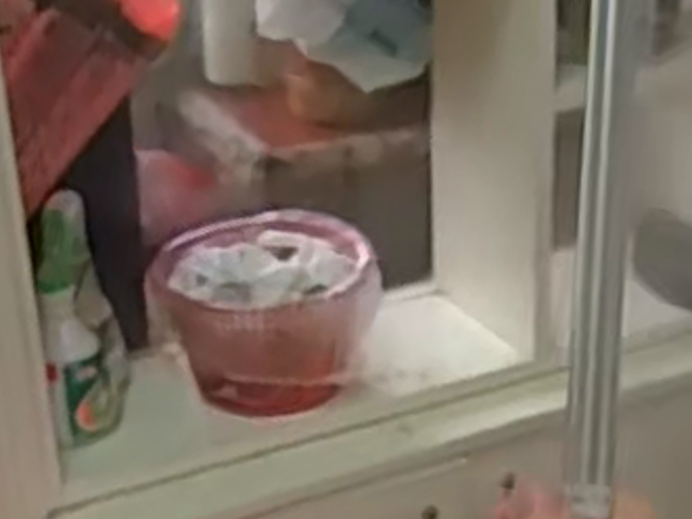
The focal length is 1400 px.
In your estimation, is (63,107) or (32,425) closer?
(32,425)

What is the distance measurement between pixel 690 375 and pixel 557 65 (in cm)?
39.5

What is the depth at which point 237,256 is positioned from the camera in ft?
4.469

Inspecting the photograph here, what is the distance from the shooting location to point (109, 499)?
4.232ft

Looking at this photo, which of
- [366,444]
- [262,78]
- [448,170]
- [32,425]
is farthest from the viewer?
[262,78]

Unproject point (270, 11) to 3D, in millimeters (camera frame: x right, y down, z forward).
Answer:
(-80, -265, 1495)

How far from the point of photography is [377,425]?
1.434 meters

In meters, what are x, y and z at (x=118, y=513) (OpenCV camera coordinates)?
(-0.211, 0.235, 1.299)

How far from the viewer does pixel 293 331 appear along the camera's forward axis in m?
1.352

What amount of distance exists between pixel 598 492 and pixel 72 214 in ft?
3.251

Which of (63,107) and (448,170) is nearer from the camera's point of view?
(63,107)

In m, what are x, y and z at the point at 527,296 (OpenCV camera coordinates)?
(0.194, 0.039, 1.496)

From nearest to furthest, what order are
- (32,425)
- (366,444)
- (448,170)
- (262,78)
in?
(32,425) < (366,444) < (448,170) < (262,78)

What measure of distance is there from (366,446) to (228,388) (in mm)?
149

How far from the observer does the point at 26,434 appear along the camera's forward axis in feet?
4.123

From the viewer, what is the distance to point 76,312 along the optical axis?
1.331 meters

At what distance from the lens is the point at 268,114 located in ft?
9.397

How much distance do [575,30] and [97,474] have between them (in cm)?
63.5

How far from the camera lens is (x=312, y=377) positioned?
1391 mm

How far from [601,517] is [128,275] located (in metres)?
1.160

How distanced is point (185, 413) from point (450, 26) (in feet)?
1.669

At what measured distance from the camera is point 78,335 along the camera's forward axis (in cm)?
132.8

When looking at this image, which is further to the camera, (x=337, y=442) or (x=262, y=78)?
(x=262, y=78)
